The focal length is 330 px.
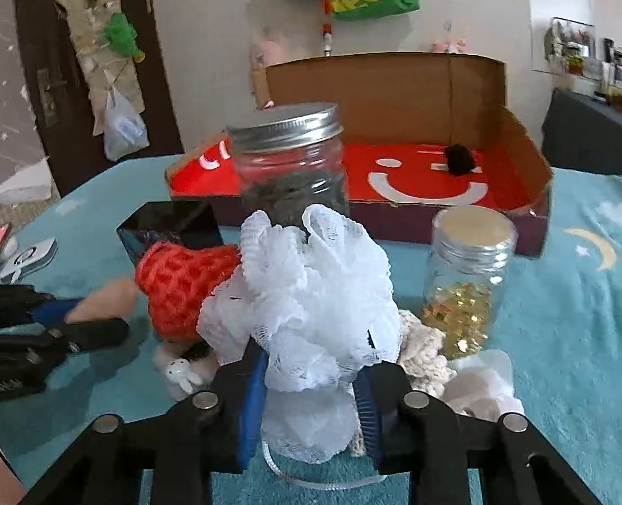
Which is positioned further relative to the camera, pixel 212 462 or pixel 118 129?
pixel 118 129

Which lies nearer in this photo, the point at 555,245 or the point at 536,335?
the point at 536,335

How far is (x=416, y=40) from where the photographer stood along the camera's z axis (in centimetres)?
104.6

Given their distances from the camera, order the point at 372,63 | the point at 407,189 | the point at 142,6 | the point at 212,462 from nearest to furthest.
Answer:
the point at 212,462, the point at 407,189, the point at 372,63, the point at 142,6

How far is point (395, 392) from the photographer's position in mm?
84

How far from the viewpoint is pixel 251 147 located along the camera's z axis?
5.64 inches

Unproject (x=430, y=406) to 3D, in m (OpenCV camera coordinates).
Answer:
(0.030, 0.038, 0.073)

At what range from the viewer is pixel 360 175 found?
384 millimetres

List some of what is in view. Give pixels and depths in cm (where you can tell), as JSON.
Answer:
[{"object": "dark-filled jar", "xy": [291, 165], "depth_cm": 14.6}, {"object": "white mesh puff", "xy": [311, 296]}, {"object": "gold-filled jar", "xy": [470, 281], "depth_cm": 13.8}]

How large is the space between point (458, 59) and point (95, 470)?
50.2 cm

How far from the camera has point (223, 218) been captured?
1.048 ft

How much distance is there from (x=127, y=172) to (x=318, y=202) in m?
0.60

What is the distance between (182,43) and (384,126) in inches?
58.93

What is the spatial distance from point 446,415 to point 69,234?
1.638ft

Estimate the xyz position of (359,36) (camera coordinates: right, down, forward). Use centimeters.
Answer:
(19.5, -86.5, 111.8)

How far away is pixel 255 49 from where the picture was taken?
125.7 cm

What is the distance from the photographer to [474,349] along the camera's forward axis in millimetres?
162

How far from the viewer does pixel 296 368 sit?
10.2 cm
